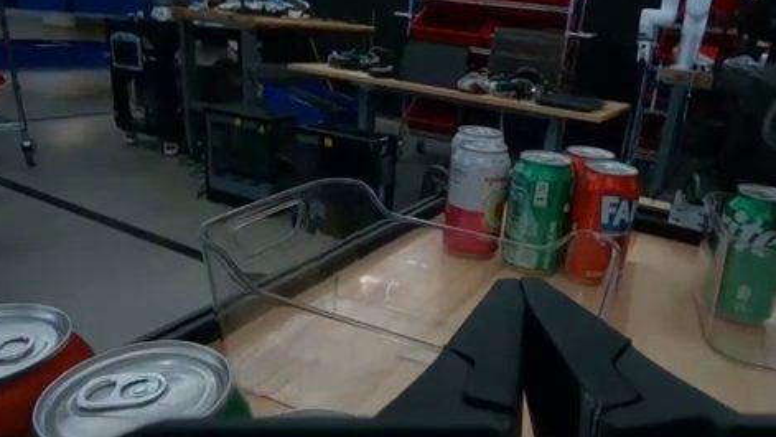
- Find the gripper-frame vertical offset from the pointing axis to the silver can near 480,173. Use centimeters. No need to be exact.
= down 10
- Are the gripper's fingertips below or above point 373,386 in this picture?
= above
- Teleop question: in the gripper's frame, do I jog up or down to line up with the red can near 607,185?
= down
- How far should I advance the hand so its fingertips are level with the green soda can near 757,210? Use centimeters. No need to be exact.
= 35
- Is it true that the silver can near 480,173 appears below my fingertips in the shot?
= no
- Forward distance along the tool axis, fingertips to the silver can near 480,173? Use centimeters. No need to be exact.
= 44
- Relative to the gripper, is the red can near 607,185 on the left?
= no
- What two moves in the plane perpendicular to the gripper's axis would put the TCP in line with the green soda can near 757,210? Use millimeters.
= right 245, down 102
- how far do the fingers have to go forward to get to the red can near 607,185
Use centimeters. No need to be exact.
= 40
